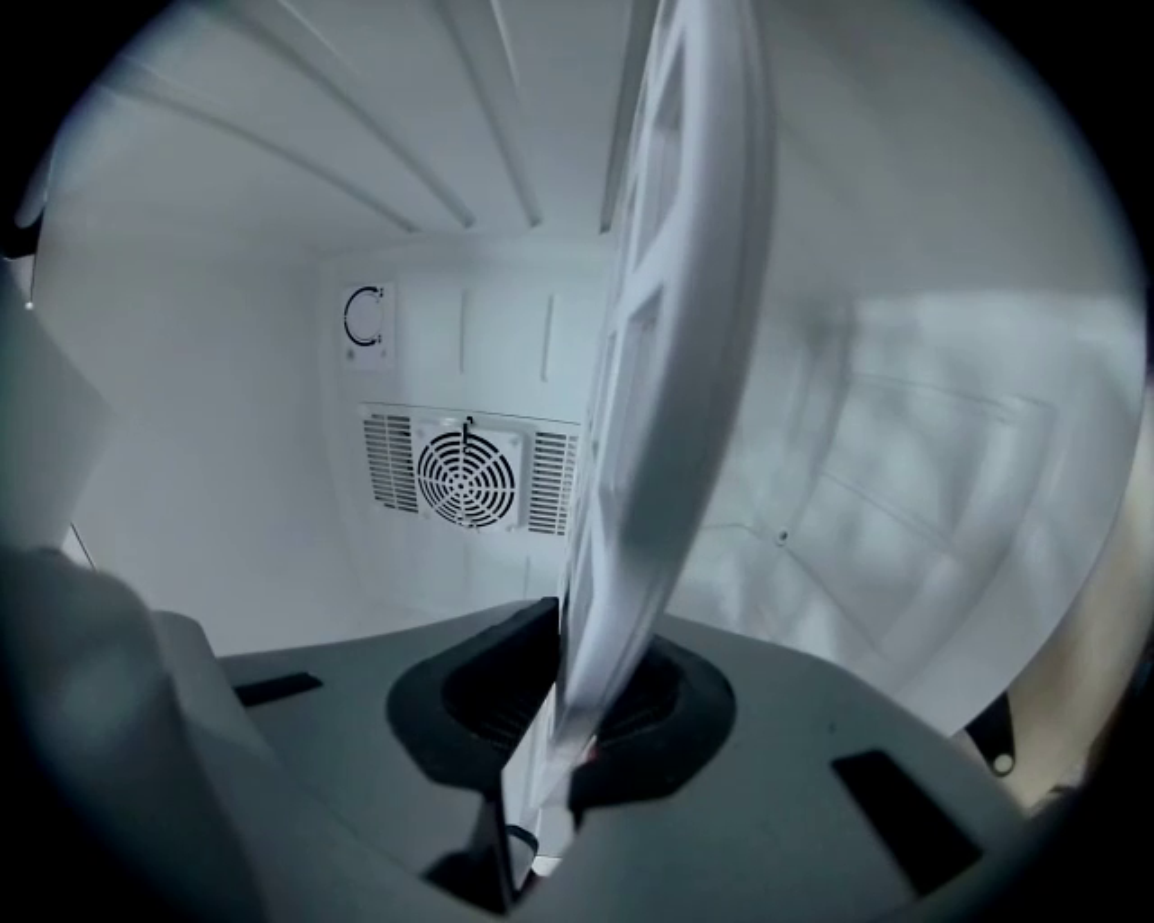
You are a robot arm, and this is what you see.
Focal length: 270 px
From the image, the width of the fan grille at (x=466, y=478) is estimated at 8 cm.
From the viewpoint of this photo, the fan grille at (x=466, y=478) is 20 cm away.
